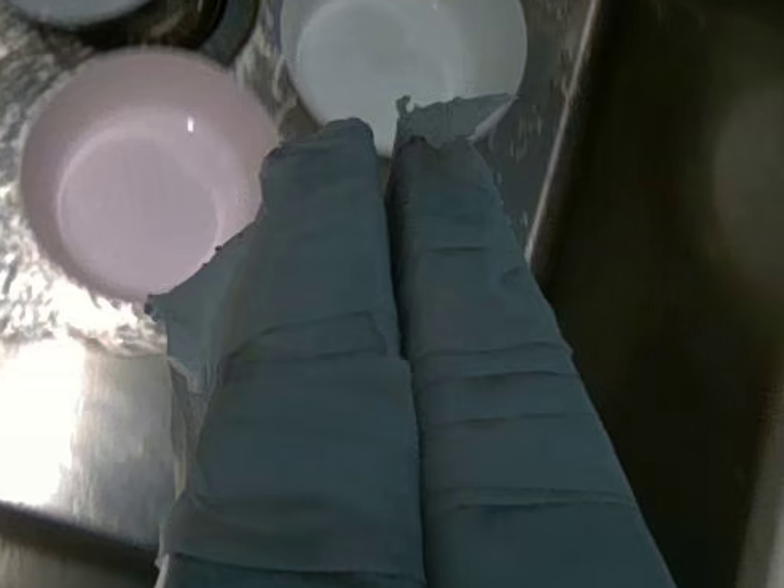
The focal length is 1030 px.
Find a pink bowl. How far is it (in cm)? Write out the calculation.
Location: (142, 172)
Endpoints: (49, 258), (234, 73)
Apparent span = √((234 - 49)² + (258 - 73)²) = 262 px
Actual span ≈ 12.4 cm
Depth = focal length × actual span / apparent span = 1030 × 12.4 / 262 = 48.7 cm
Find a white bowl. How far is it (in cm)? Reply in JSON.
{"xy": [405, 26], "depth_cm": 53.5}
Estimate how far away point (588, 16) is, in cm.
55.2
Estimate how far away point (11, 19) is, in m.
0.512
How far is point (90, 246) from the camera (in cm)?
49.1
